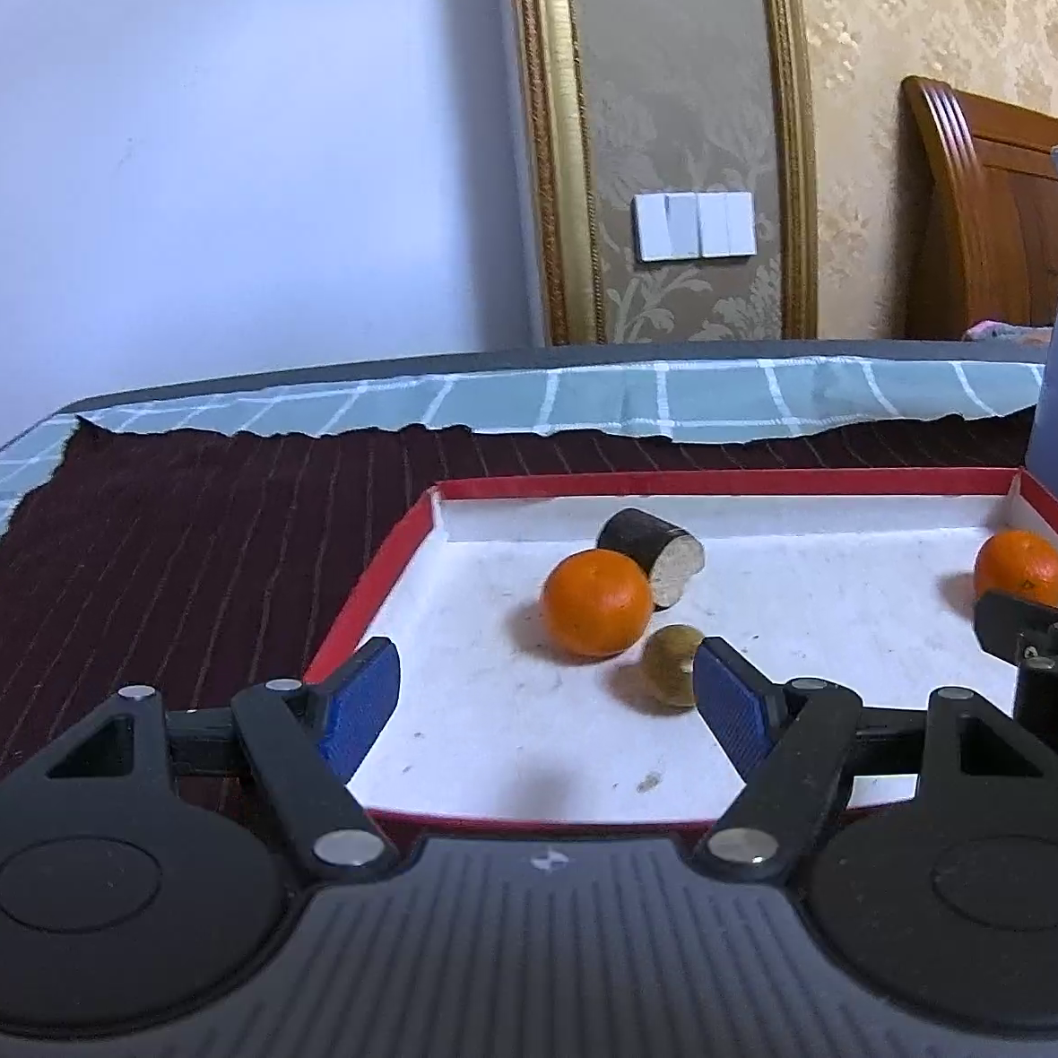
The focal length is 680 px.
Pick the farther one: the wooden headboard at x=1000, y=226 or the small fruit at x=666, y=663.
The wooden headboard, by depth.
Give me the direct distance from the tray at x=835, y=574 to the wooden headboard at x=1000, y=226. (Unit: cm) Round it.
Approximately 97 cm.
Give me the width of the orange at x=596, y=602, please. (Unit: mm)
43 mm or so.
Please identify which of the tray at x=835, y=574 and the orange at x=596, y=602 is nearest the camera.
The nearer one is the orange.
